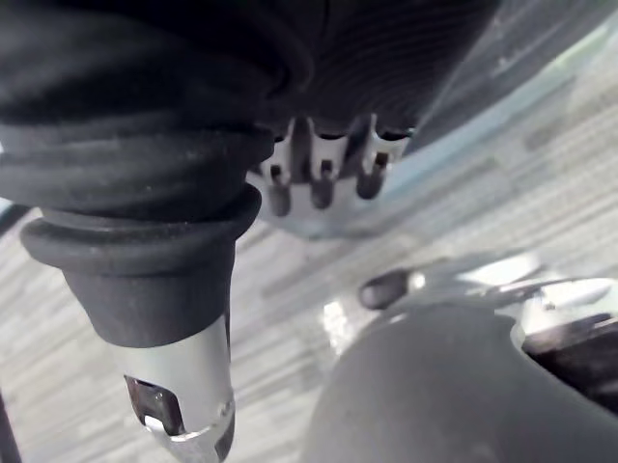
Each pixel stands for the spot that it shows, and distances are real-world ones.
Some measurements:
the spot at <492, 244>–the spot at <547, 177> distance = 14 centimeters
the spot at <451, 243> camera depth = 52 centimeters
the spot at <613, 136> z-depth = 45 centimeters
depth of the spot at <548, 107> = 48 centimeters
the spot at <482, 245> distance from the spot at <548, 107> = 25 centimeters
less depth (the spot at <120, 70> vs the spot at <492, 244>) = the spot at <120, 70>
the spot at <482, 245> distance from lens = 51 centimeters
the spot at <547, 177> depth from viewpoint = 48 centimeters
